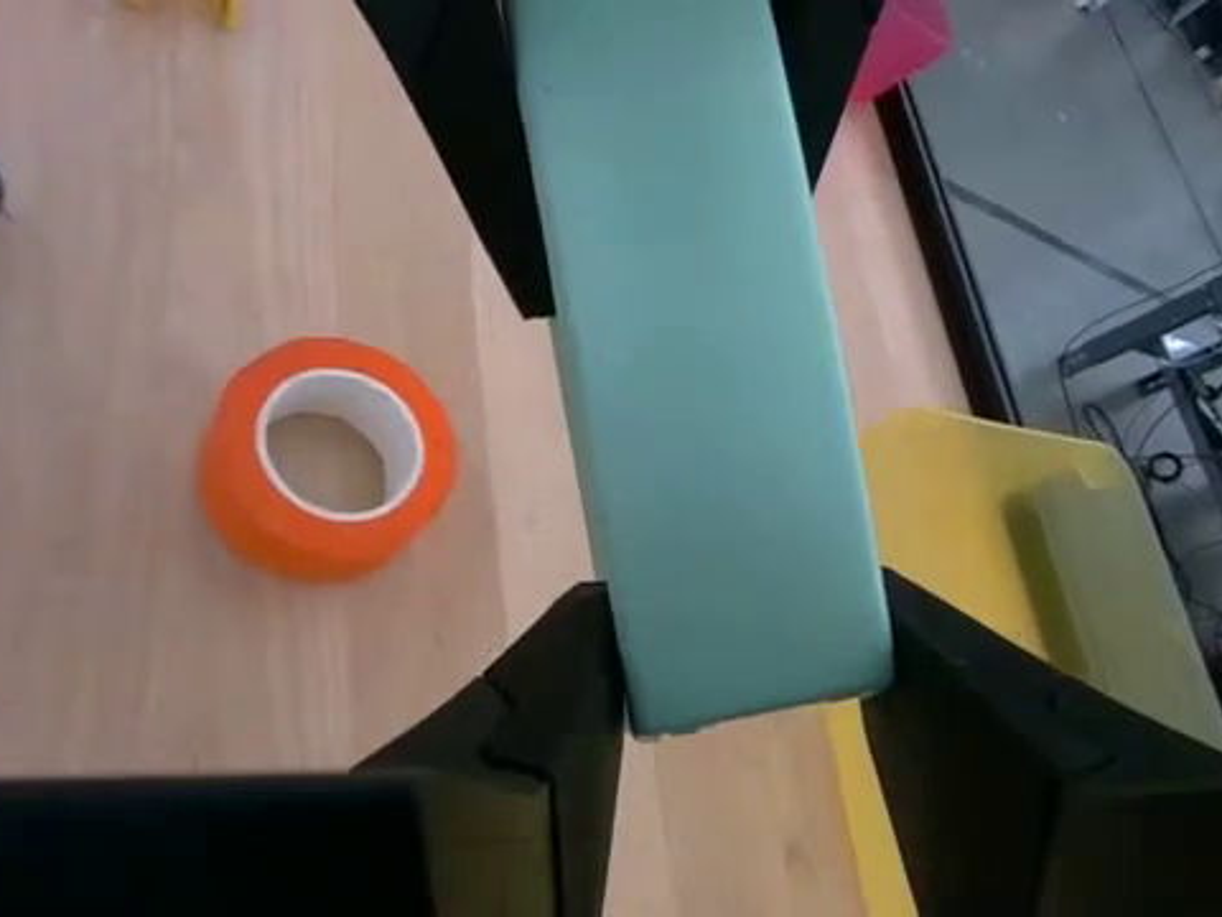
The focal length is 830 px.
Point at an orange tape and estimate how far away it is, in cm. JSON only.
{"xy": [334, 378], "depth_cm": 22.0}
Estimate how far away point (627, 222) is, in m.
0.084
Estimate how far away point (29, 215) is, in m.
0.210
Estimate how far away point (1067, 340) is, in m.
2.737
